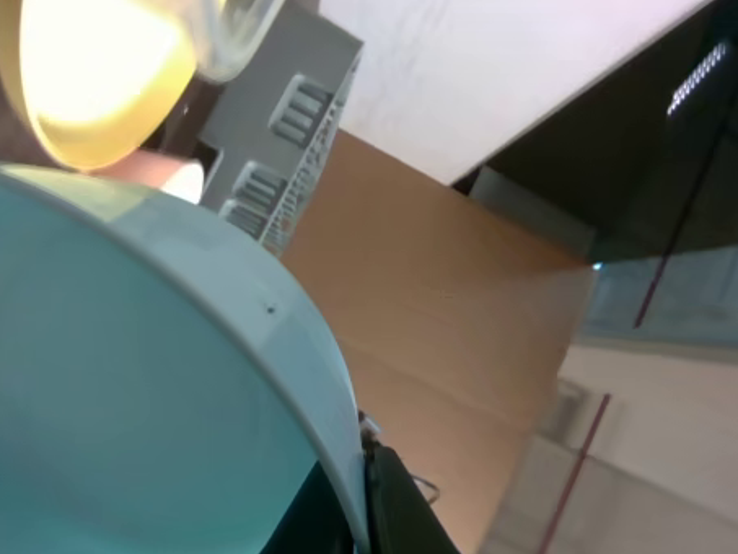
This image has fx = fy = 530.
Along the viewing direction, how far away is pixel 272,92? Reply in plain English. Along the camera's viewing axis, pixel 272,92 is 0.49 metres out.
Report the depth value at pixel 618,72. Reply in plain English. Pixel 618,72 lies at roughly 0.68 metres from the camera.
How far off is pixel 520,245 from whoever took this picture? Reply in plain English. The z-distance from the camera to pixel 520,245 is 1.22 metres.
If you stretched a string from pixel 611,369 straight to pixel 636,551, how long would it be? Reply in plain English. Measured in 3D, the distance from pixel 611,369 to pixel 636,551 is 0.77 metres.
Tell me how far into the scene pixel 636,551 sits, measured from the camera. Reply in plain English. The camera depth at pixel 636,551 is 2.17 metres.
